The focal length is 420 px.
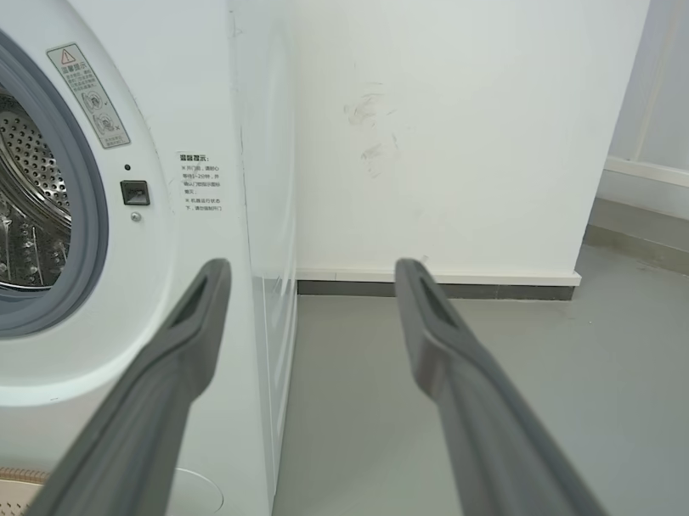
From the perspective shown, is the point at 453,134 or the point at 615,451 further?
the point at 453,134

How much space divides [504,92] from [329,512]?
86.0cm

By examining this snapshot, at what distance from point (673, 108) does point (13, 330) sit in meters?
1.782

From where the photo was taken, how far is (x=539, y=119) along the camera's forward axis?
36.88 inches

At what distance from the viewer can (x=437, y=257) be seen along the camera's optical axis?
42.43 inches

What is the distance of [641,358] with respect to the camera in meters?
0.946

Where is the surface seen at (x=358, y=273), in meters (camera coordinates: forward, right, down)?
(1.101, 0.037, 0.039)

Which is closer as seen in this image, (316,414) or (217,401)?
(217,401)

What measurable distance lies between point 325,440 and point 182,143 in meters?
0.579

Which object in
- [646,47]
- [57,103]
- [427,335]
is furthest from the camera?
[646,47]

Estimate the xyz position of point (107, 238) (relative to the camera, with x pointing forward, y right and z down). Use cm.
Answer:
(37.9, -22.4, -1.9)

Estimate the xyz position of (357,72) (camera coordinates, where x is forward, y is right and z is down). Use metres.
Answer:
(0.888, 0.027, -0.396)

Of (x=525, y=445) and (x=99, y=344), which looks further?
(x=99, y=344)

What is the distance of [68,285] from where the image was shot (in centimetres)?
39.4

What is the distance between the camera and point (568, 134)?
0.953 m

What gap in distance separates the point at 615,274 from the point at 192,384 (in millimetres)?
1430

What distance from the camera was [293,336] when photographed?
0.906m

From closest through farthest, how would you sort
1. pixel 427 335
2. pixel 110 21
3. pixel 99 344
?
pixel 427 335, pixel 110 21, pixel 99 344

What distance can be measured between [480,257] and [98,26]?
0.969 m

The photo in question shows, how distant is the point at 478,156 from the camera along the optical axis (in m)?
0.970

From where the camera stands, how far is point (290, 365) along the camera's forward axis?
0.836 metres

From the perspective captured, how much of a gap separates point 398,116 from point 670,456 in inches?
31.24

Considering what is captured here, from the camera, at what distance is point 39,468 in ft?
1.666
